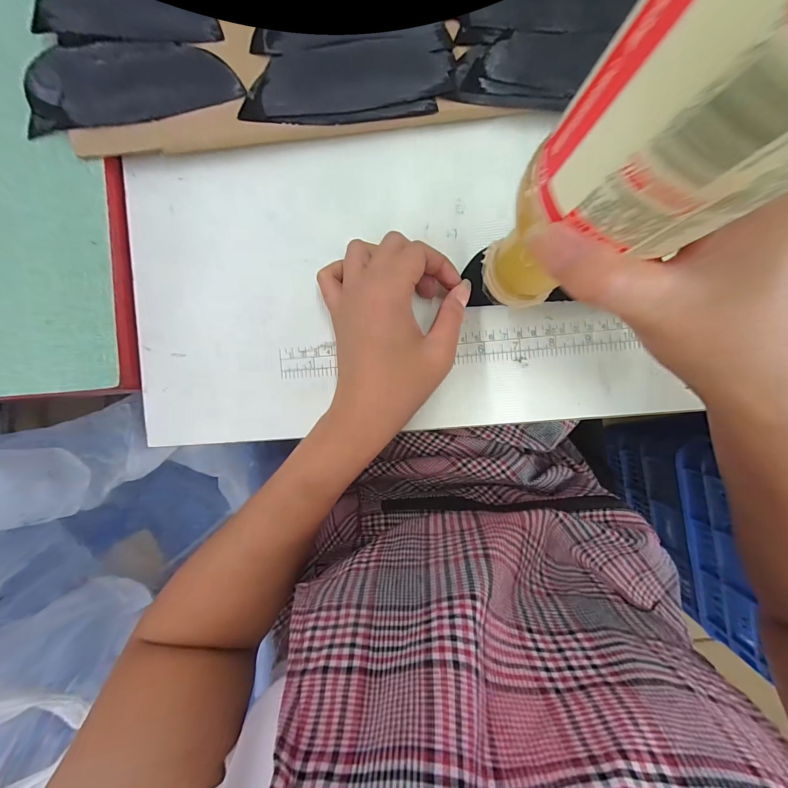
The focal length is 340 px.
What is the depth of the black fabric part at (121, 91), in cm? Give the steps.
Edges: (26, 96), (229, 69)
Real size ≈ 14.8 cm
Size in pixels = √((229 − 26)² + (96 − 69)²) = 205 px
Distance = focal length × real size ÷ size in pixels = 340 × 14.8 ÷ 205 = 24.5 cm
